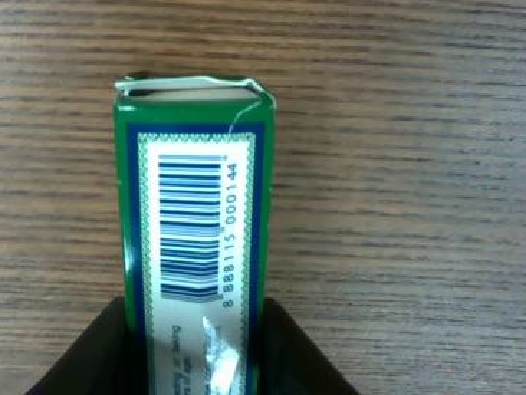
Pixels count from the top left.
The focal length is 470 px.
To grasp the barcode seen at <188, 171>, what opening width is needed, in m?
0.011 m
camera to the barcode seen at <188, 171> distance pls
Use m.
0.077 m
